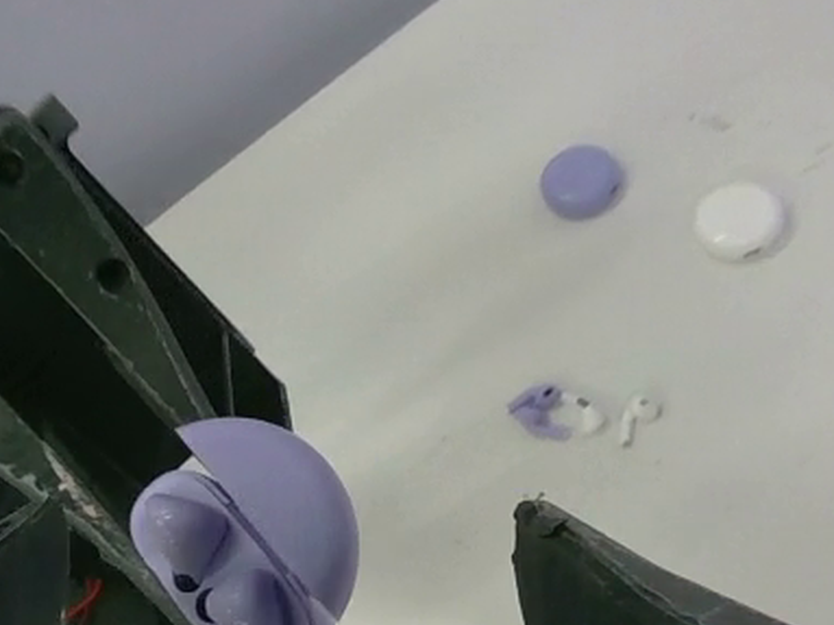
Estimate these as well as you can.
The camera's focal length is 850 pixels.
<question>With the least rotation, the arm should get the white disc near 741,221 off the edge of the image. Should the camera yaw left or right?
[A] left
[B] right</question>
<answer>A</answer>
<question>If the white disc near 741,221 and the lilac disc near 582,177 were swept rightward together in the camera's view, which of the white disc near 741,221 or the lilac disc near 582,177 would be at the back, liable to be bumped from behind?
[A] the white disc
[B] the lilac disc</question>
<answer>B</answer>
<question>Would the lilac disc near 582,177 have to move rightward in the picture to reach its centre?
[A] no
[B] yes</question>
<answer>A</answer>
